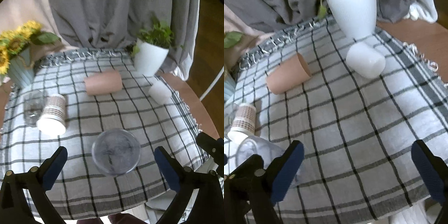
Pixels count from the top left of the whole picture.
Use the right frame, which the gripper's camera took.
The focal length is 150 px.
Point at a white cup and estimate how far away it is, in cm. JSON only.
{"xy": [366, 61], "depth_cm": 28.9}
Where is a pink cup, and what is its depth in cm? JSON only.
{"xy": [288, 76], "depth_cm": 32.3}
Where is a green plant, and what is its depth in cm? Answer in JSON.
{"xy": [355, 6], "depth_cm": 32.7}
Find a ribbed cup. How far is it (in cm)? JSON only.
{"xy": [242, 122], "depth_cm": 27.0}
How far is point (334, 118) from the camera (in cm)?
29.6
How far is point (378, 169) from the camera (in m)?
0.23
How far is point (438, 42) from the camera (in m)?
0.37
